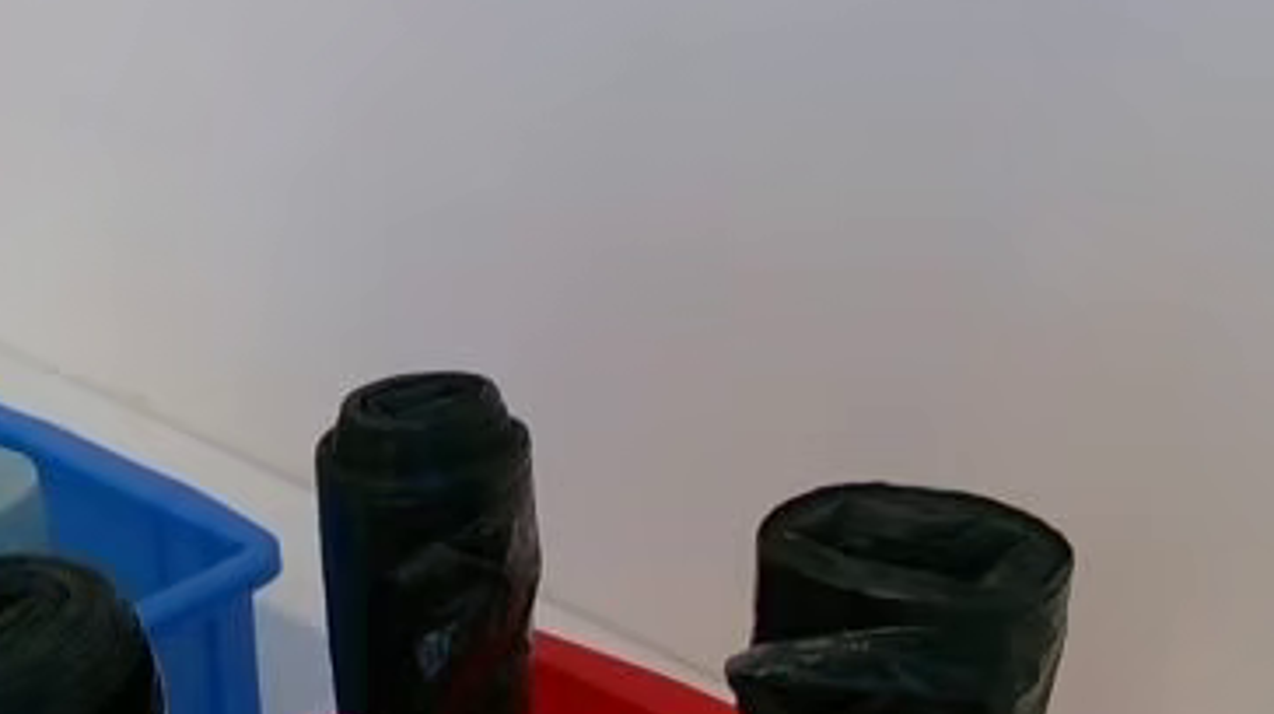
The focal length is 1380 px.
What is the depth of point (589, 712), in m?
0.347
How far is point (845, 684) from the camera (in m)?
0.199
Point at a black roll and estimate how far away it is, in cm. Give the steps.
Pixel: (425, 456)
Edges: (326, 602), (535, 585)
Apparent size = sqrt((535 - 326)^2 + (602 - 585)^2) = 210 px
Actual size: about 4.0 cm
Depth = focal length * actual size / apparent size = 1380 * 4.0 / 210 = 26.3 cm
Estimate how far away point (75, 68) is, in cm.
55.7
